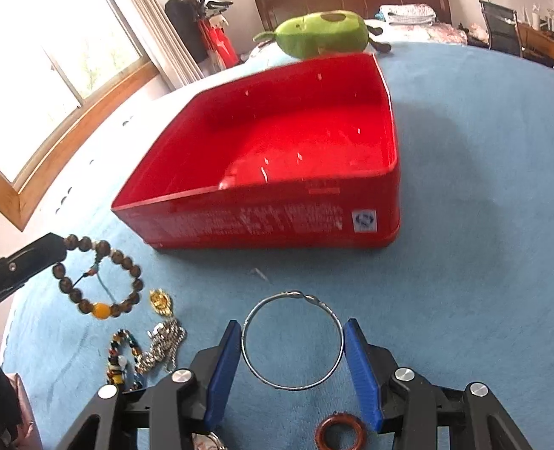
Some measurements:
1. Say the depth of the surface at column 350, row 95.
Around 28.9 cm.
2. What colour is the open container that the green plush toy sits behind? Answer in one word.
Red
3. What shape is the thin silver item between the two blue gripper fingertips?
It is a round ring, like a hoop.
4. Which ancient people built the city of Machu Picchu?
The Inca
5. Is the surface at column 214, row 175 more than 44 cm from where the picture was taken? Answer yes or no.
No
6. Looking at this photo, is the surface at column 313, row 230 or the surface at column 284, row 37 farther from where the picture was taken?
It's the surface at column 284, row 37.
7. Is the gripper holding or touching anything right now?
Yes, its two blue-padded fingers appear to be holding a thin silver hoop.
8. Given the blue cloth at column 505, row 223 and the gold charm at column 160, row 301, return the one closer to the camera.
The nearer one is the blue cloth.
